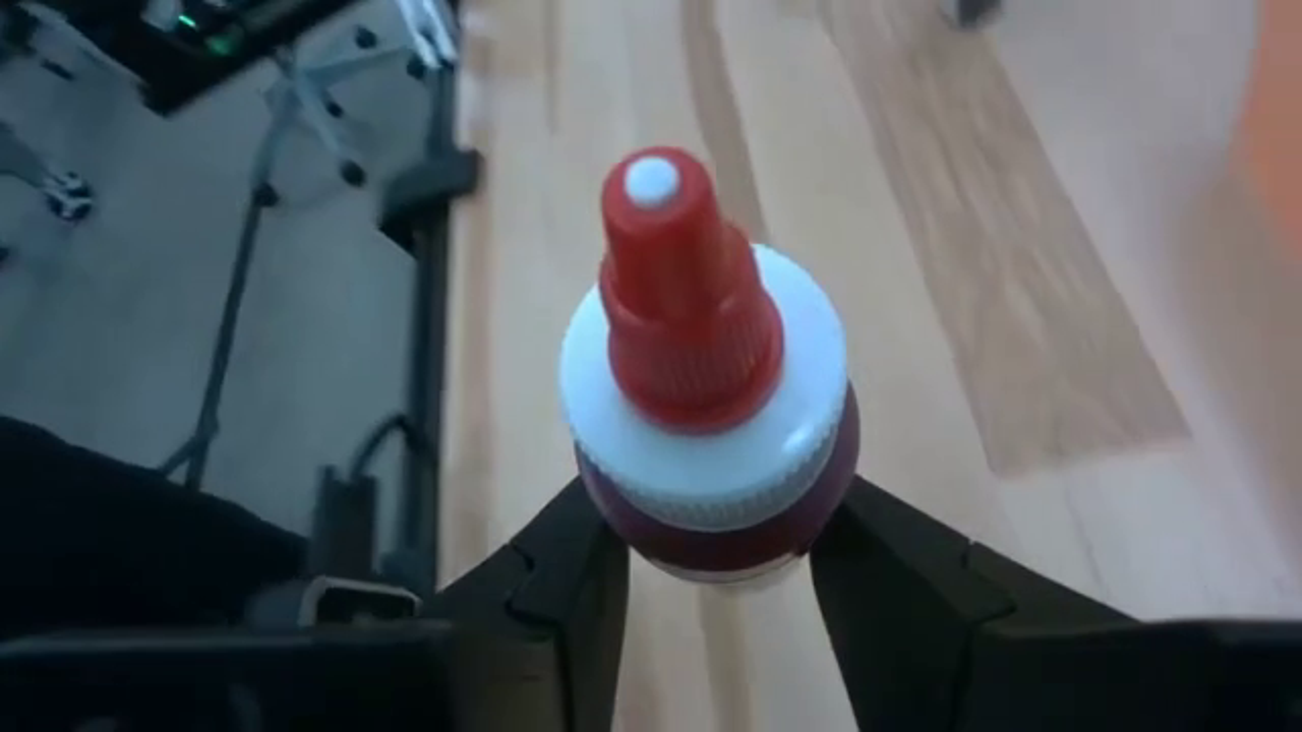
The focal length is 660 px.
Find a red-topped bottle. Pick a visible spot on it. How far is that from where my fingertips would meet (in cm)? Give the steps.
Where the fingertips would meet: at (718, 483), depth: about 10.9 cm
Red-topped bottle: at (700, 387), depth: about 6.2 cm
Forward = object depth - fingertip depth = 6.2 - 10.9 = -4.7 cm
Right of the fingertips: about -0.6 cm
Down from the fingertips: about -1.7 cm
Straight-line distance = sqrt(forward^2 + right^2 + down^2) = sqrt((-4.7)^2 + (-0.6)^2 + (-1.7)^2) = 5.0 cm
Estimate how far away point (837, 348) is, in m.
0.071
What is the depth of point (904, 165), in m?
0.225
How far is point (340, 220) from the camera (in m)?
1.910
